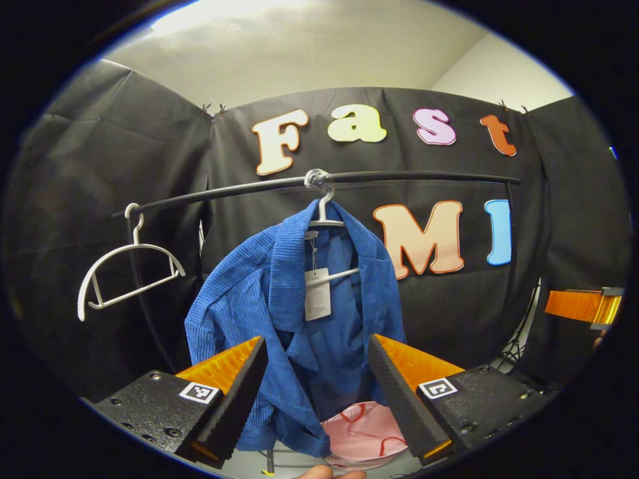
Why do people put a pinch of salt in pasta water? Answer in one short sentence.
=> It seasons the pasta as it cooks.
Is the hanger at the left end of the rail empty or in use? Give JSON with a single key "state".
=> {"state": "empty"}
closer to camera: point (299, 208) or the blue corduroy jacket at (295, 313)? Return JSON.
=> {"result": "blue corduroy jacket at (295, 313)"}
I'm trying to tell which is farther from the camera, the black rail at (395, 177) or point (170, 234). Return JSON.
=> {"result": "point (170, 234)"}
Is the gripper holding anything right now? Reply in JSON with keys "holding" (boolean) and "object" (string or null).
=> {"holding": false, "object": null}
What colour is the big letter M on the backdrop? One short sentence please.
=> The letter M is peach with a darker orange-brown edge.
